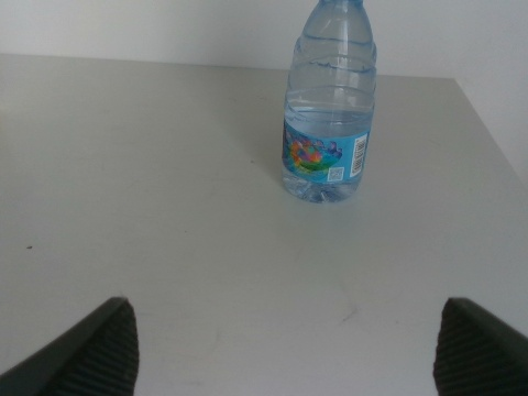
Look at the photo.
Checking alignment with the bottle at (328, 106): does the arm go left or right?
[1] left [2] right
[2]

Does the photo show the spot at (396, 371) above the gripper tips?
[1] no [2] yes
[1]

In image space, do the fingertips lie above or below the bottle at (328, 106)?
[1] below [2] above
[1]

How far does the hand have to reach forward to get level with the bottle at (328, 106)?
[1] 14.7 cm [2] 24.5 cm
[2]

